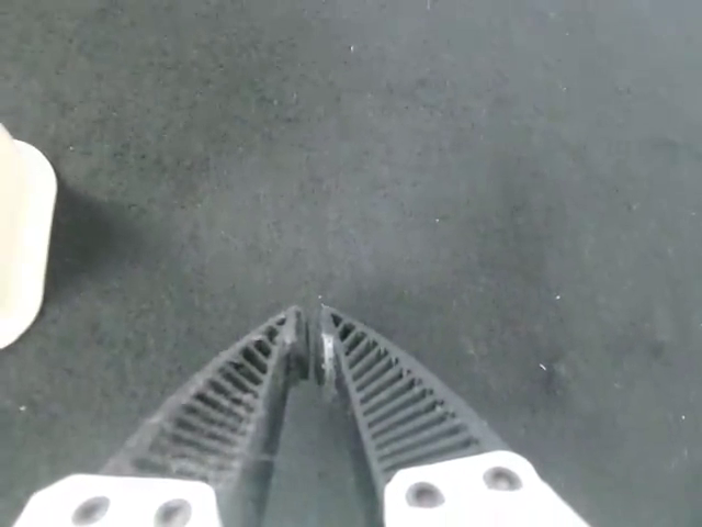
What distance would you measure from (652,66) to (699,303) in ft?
0.382

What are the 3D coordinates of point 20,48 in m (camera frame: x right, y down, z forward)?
(-0.117, -0.074, 0.179)

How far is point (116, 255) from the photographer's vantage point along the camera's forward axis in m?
0.165

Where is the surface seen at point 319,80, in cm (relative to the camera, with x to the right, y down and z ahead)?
(-1.0, -7.0, 20.1)

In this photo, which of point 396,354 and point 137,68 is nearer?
point 396,354

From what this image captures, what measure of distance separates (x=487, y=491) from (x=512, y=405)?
0.108 m

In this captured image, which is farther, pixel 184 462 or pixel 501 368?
pixel 501 368

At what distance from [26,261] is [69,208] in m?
0.022

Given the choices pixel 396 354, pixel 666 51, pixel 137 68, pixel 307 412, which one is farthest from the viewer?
pixel 666 51

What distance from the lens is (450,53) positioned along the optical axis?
0.718 feet

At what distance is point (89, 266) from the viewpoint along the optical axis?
16.2 cm

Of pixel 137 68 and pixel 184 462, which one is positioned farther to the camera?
pixel 137 68

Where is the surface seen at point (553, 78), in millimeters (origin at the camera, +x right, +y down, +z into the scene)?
(94, -80, 226)

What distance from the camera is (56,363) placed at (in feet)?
0.497

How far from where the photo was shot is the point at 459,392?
0.568 feet

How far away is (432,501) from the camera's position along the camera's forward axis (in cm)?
7.7

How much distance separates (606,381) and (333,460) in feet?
0.346

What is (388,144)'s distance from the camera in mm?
199

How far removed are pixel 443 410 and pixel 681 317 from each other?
0.519ft

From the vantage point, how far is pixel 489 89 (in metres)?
0.218

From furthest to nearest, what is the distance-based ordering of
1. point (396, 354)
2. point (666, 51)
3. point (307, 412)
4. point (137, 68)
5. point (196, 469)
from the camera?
point (666, 51)
point (137, 68)
point (307, 412)
point (396, 354)
point (196, 469)

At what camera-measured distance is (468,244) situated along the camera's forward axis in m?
0.192

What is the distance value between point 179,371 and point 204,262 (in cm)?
3.6
